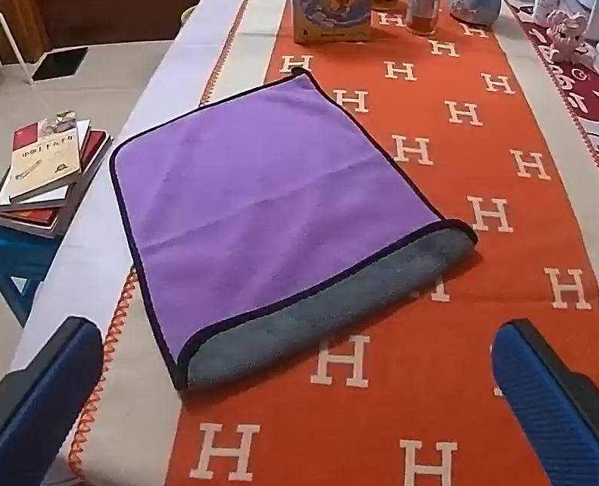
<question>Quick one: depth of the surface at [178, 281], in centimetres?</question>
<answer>approx. 41.3 cm</answer>
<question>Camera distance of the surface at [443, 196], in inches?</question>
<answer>approx. 18.9 in</answer>
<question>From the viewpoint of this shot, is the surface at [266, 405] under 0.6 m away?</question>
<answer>yes</answer>
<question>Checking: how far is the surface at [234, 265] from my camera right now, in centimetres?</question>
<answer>approx. 42.4 cm</answer>
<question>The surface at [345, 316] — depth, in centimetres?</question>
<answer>approx. 38.2 cm</answer>
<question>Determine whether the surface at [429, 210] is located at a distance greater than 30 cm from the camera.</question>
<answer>yes</answer>
